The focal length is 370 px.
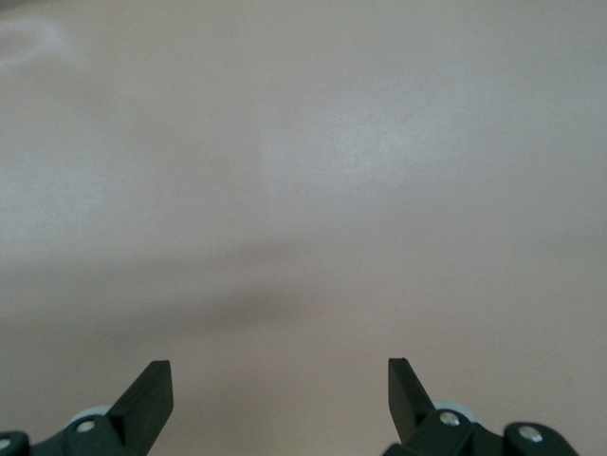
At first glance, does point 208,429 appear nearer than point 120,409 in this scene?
No

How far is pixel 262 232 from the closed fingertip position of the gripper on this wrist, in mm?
458

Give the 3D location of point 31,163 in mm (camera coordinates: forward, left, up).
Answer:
(608, 459, 110)

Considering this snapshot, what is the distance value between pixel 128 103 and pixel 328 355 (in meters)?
0.539

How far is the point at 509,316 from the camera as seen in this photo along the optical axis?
24.45 inches

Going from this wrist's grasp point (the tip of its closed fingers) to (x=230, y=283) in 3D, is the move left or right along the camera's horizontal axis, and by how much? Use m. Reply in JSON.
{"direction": "left", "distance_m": 0.116}

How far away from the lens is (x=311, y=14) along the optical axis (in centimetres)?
57.7

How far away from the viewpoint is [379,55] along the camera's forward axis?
581 mm

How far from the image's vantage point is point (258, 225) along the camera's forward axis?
24.14 inches

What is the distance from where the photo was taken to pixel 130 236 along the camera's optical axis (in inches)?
24.34

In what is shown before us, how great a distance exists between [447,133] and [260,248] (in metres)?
0.358

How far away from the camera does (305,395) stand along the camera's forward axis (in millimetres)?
642

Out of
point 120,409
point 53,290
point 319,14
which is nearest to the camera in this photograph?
point 120,409

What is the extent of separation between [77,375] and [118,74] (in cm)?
52.3

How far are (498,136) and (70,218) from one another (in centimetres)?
72.2

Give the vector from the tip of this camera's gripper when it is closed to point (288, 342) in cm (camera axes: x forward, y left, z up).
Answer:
(46.9, 1.9, -13.5)

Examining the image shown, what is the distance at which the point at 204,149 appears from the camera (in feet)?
1.976

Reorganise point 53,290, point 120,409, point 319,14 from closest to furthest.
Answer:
1. point 120,409
2. point 319,14
3. point 53,290

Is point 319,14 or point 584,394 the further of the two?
point 584,394

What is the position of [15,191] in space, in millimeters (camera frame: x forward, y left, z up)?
(613, 490, 64)

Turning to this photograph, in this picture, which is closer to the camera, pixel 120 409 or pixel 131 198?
pixel 120 409

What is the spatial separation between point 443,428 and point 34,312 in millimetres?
744

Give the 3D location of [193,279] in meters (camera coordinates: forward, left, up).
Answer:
(0.624, 0.192, -0.085)

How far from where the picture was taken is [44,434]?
0.656 metres

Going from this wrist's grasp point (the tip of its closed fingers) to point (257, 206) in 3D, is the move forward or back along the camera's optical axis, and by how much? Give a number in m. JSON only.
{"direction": "forward", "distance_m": 0.446}

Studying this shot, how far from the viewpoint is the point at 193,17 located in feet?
1.908

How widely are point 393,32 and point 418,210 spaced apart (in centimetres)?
28.5
